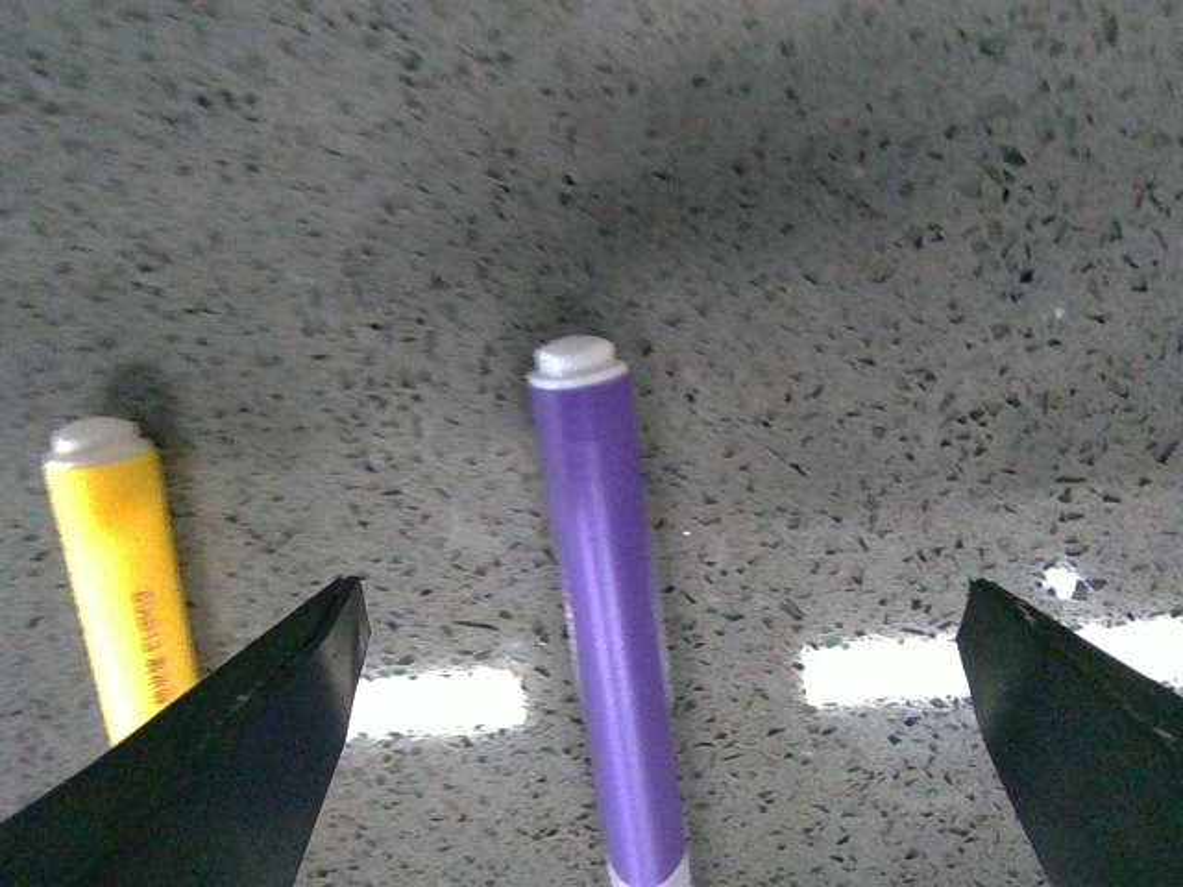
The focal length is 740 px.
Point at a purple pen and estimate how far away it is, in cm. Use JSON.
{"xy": [581, 388], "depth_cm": 11.4}
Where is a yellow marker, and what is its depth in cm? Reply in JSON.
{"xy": [104, 479], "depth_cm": 12.3}
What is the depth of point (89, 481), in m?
0.122
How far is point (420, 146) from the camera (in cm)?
12.1
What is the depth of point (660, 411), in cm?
12.7
